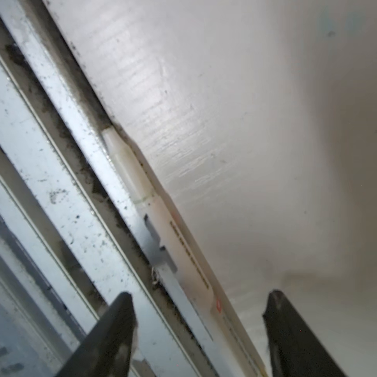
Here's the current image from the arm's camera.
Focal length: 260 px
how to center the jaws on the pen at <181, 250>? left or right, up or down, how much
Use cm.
left 0.6 cm and up 1.2 cm
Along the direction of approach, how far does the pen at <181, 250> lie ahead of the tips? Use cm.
1.3 cm
